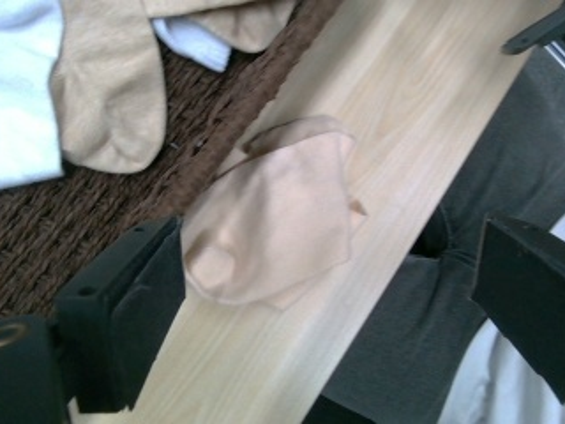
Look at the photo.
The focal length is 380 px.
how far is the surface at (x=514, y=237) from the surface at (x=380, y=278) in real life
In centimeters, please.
20.6 centimeters
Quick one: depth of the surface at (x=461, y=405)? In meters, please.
0.370 meters
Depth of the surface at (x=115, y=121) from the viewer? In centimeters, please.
22.2 centimeters
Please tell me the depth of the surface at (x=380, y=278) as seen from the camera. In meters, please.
0.282 meters
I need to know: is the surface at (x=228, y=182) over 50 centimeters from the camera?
Nope
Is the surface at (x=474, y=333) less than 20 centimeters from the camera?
Nope
